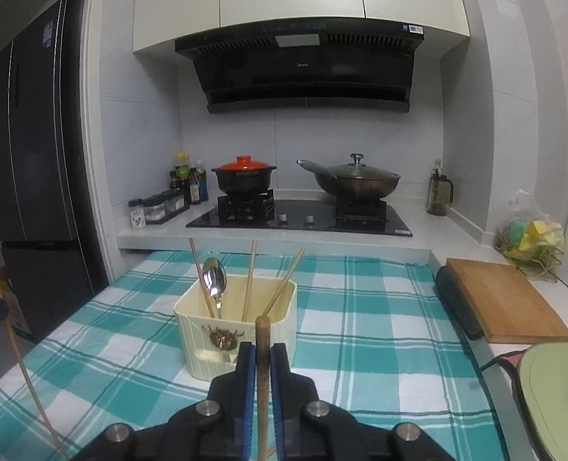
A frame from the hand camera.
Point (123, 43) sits 84.5 cm from the camera.
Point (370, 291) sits 65.5 cm from the camera.
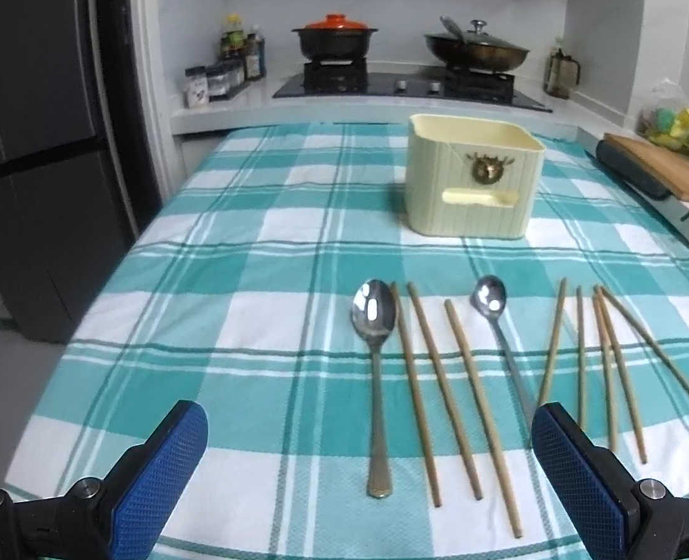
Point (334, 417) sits 27.6 cm from the camera.
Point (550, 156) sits 74.0 cm from the camera.
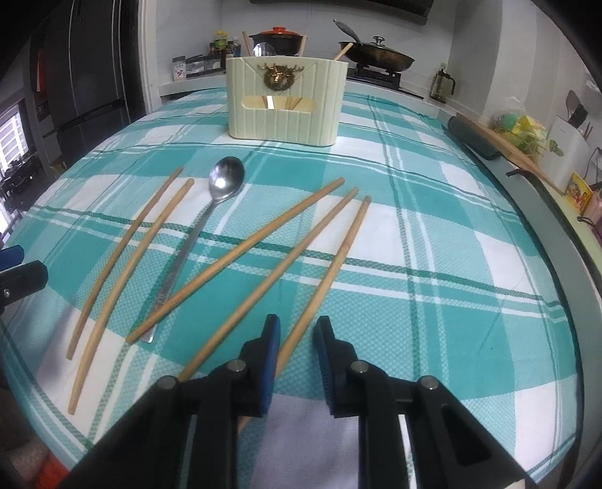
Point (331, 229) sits 18.2 cm from the camera.
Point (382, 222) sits 19.3 cm from the camera.
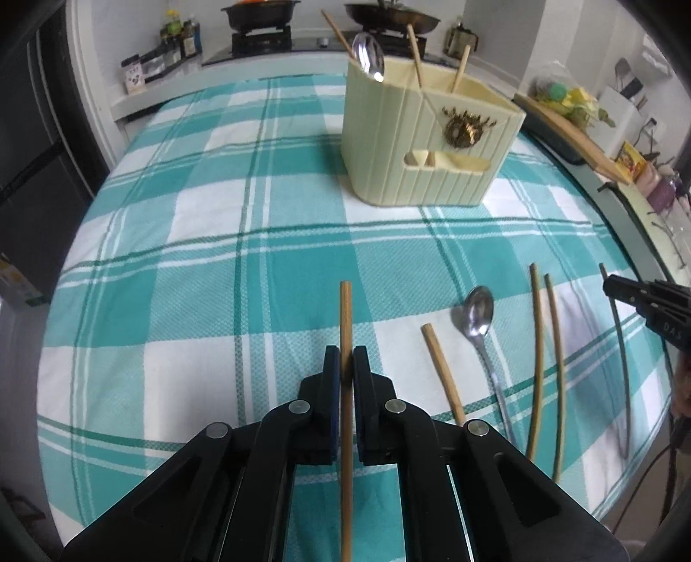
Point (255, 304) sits 18.9 cm from the camera.
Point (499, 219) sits 26.5 cm from the camera.
